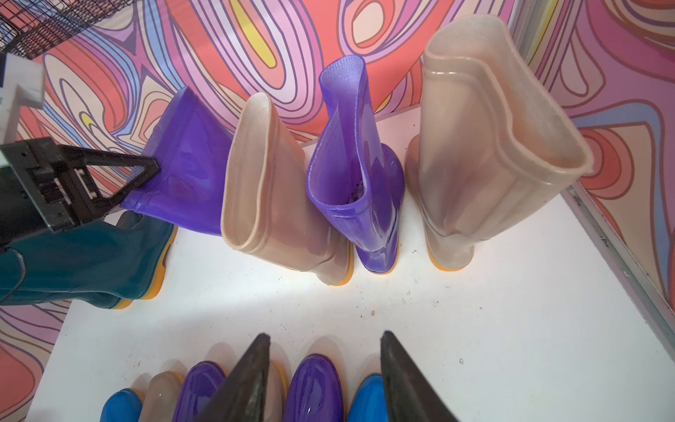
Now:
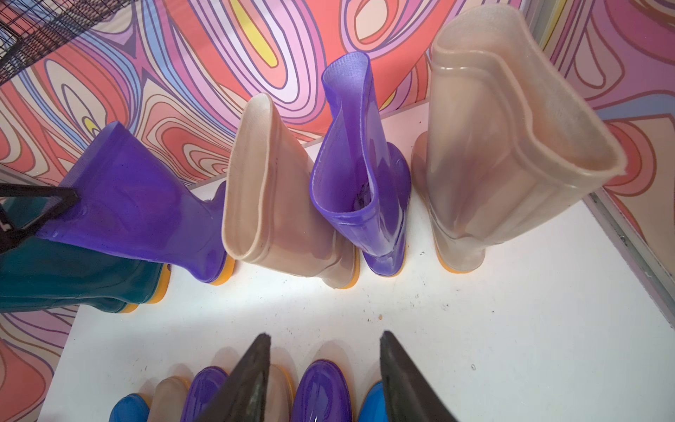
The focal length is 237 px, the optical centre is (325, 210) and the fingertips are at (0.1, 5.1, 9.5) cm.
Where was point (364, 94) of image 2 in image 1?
[359, 95]
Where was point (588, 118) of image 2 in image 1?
[562, 121]
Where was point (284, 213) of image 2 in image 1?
[281, 207]
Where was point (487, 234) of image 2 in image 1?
[473, 231]
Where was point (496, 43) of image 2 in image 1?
[482, 50]
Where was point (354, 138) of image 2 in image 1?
[349, 137]
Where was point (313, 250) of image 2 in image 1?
[308, 245]
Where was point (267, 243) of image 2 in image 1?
[264, 235]
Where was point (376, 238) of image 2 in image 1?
[369, 233]
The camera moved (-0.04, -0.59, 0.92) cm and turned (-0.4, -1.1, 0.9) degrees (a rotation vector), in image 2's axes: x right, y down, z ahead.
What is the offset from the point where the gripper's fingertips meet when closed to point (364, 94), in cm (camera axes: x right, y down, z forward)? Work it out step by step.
Same point in image 1: (359, 95)
Lens distortion: small
With the camera's turn undone = (359, 95) rotated by (0.4, 1.1, -0.9) degrees = (362, 92)
Parallax in x = 362 - 364 = -2 px, too small to triangulate
Estimated depth ≈ 19.0 cm
Right of the camera ≈ 3.1 cm
Down from the camera ≈ -8.7 cm
From the fingertips = (right, down, depth) - fingertips = (3.1, -8.7, 19.0) - (0.1, 5.1, 9.5) = (3.0, -13.8, 9.5) cm
Between the fingers? no
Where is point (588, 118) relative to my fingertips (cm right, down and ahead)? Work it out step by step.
Same point in image 1: (562, 121)
Lens distortion: small
With the camera's turn undone = (562, 121) rotated by (0.4, 1.1, -0.9) degrees = (570, 113)
Parallax in x = 570 - 588 = -18 px
Pixels from centre = 570 - 325 = 245 px
Depth = (focal length · move right - pixels from centre · move ahead) / parallax = (237 · (-0.04) - 245 · 0.92) / (-18) = (-9.48 - 225.4) / (-18) = -234.88 / (-18) = 13.0 cm
Right of the camera ≈ 14.5 cm
Down from the camera ≈ -4.8 cm
From the fingertips = (right, down, depth) - fingertips = (14.5, -4.8, 13.0) - (0.1, 5.1, 9.5) = (14.4, -9.9, 3.5) cm
Between the fingers? no
